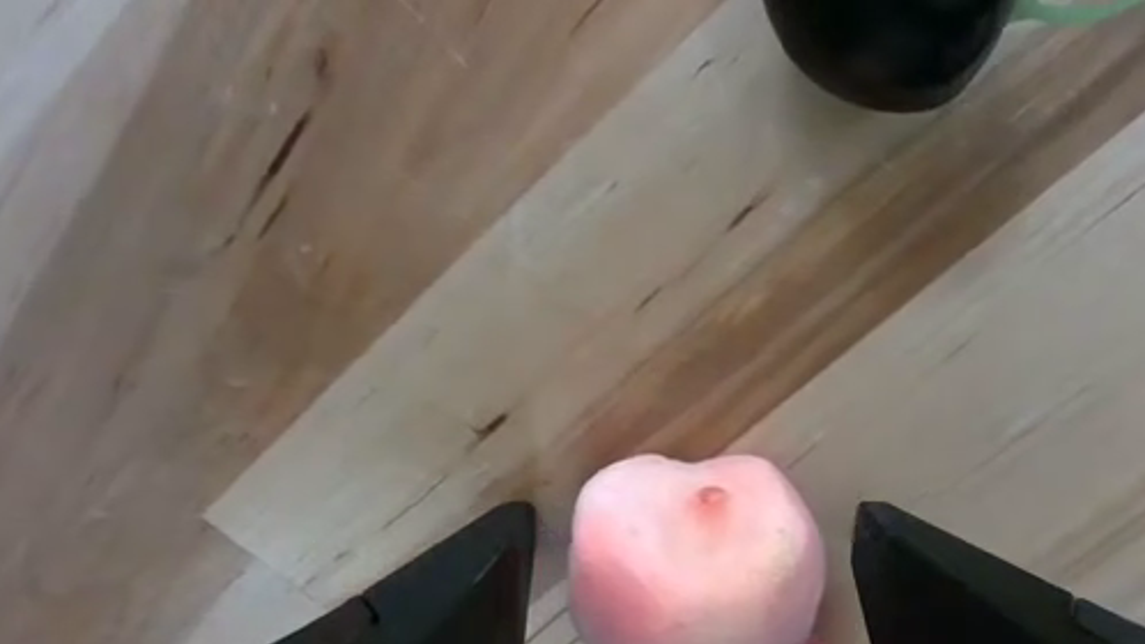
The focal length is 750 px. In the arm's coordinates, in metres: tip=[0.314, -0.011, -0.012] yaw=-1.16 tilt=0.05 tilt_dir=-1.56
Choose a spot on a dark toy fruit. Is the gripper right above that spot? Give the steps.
Dark toy fruit: pixel (888, 35)
Going straight down, the gripper lands at: (708, 540)
Gap right in the picture ≈ 0.013 m
Gap up in the picture ≈ 0.065 m
Picture right, in the arm's axes = (cos(yaw), sin(yaw)) = (cos(-1.16), sin(-1.16)) = (0.399, -0.917)
Picture up, in the arm's axes = (-sin(yaw), cos(yaw)) = (0.917, 0.399)
Move = gap right × picture right + gap up × picture up = 0.013 × (0.399, -0.917) + 0.065 × (0.917, 0.399) = (0.065, 0.014) m
New position = tip + move = (0.314, -0.011) + (0.065, 0.014) = (0.379, 0.003) m
Distance to move = √(0.065² + 0.014²) = 0.066 m
Lined up (within 0.02 m)? 0.066 ≥ 0.02, so no
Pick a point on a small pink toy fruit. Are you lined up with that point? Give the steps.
Small pink toy fruit: pixel (697, 573)
Going straight down, the gripper lands at: (708, 540)
Gap right in the picture ≈ -0.005 m
Gap up in the picture ≈ 0.010 m (as if seen from straight overhead; perspective puts the point's pixel below the landing spot)
Picture right, in the arm's axes = (cos(yaw), sin(yaw)) = (cos(-1.16), sin(-1.16)) = (0.399, -0.917)
Picture up, in the arm's axes = (-sin(yaw), cos(yaw)) = (0.917, 0.399)
Move = gap right × picture right + gap up × picture up = -0.005 × (0.399, -0.917) + 0.010 × (0.917, 0.399) = (0.007, 0.009) m
New position = tip + move = (0.314, -0.011) + (0.007, 0.009) = (0.321, -0.002) m
Distance to move = √(0.007² + 0.009²) = 0.011 m
Lined up (within 0.02 m)? 0.011 < 0.02, so yes
